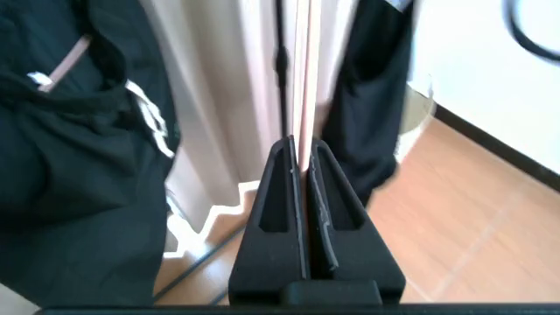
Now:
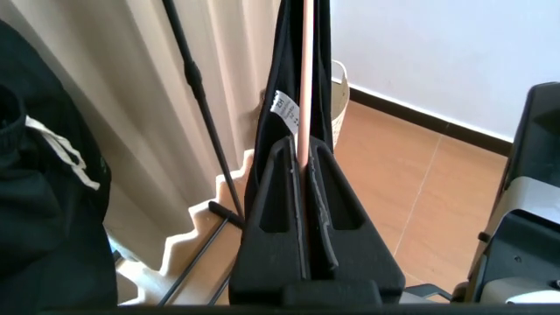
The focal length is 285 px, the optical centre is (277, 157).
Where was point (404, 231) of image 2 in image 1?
[455, 271]
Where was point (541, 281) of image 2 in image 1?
out of view
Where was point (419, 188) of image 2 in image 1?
[485, 230]
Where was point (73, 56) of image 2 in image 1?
[176, 23]
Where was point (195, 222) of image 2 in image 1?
[242, 199]
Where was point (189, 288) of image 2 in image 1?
[222, 258]
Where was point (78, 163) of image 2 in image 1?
[160, 130]
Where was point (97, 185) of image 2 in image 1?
[170, 153]
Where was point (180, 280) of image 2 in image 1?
[216, 249]
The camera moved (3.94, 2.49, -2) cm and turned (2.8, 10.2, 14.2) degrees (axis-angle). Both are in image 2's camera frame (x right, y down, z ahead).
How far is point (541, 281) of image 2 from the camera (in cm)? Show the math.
In image 1: out of view, so can't triangulate
Depth ≈ 28.3 cm
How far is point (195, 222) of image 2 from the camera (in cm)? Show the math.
In image 1: (242, 199)
Lens distortion: small
Corrected for the turn = (242, 199) rotated by (-2.8, -10.2, -14.2) degrees = (203, 229)
Disparity in x = 203 − 195 = 8 px, too small to triangulate
Depth ≈ 126.3 cm
